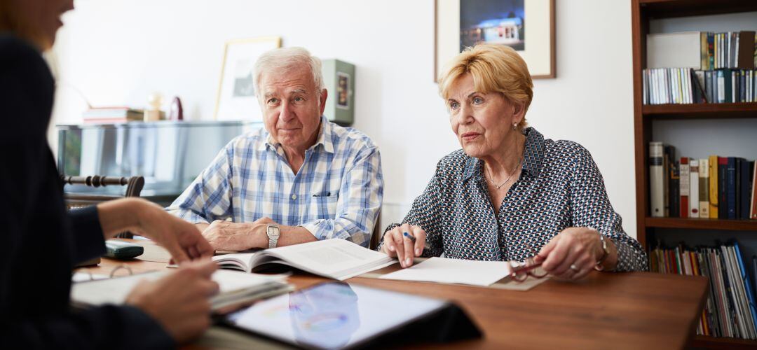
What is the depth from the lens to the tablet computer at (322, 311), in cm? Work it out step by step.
Edges: (226, 316), (431, 315)
Real size parallel to the image plane ≈ 24.9 cm
Size in the image = √((431 - 226)² + (316 - 315)²) = 205 px
Focal length ≈ 570 px
Depth = focal length · real size / size in the image = 570 · 24.9 / 205 = 69.2 cm
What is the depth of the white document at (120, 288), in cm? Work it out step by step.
Edges: (71, 291), (291, 291)
Real size parallel to the image plane ≈ 30.9 cm
Size in the image = 291 - 71 = 220 px
Depth = focal length · real size / size in the image = 570 · 30.9 / 220 = 80.1 cm
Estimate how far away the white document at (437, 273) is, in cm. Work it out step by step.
Edges: (379, 278), (510, 268)
Real size parallel to the image plane ≈ 26.1 cm
Size in the image = √((510 - 379)² + (278 - 268)²) = 131 px
Depth = focal length · real size / size in the image = 570 · 26.1 / 131 = 113.6 cm
